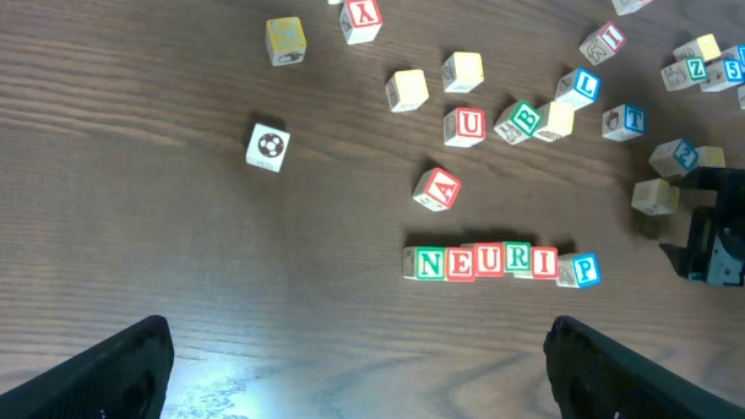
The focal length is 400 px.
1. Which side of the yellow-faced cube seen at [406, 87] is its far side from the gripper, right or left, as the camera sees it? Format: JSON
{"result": "right"}
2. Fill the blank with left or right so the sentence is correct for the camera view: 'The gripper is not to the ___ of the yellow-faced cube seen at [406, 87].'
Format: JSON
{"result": "right"}
